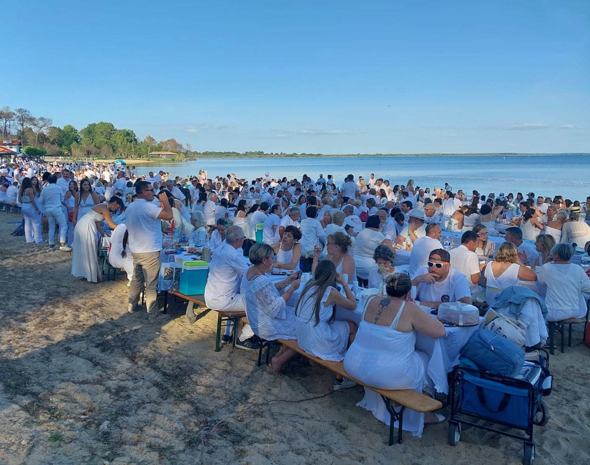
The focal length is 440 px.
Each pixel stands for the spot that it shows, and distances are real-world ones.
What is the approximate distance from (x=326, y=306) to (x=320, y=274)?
27cm

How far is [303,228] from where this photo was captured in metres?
7.21

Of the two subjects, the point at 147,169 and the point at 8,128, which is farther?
the point at 8,128

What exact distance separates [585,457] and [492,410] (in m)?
0.81

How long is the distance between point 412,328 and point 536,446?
1.27 meters

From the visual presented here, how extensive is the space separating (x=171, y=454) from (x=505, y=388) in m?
2.28

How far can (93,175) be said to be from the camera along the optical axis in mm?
20672

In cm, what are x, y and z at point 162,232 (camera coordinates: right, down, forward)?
(-219, 0, 723)

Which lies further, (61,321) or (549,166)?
(549,166)

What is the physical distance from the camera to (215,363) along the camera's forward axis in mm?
4438

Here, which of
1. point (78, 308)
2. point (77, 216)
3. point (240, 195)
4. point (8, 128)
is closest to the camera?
point (78, 308)

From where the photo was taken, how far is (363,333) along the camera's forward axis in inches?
127

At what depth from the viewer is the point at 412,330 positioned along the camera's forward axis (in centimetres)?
312

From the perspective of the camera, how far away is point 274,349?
4812 mm

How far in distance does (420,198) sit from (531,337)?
12337 mm

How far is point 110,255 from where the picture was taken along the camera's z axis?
633 cm

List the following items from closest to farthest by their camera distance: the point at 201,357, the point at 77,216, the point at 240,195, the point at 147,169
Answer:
the point at 201,357 → the point at 77,216 → the point at 240,195 → the point at 147,169

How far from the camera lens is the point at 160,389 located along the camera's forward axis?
3818 mm

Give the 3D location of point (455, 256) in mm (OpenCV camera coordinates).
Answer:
(1784, 266, 4852)

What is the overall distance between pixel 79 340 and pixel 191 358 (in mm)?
1283

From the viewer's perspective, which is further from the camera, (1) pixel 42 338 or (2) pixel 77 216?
(2) pixel 77 216

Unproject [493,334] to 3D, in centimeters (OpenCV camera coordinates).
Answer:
(142, 73, 313)

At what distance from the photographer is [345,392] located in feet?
12.9
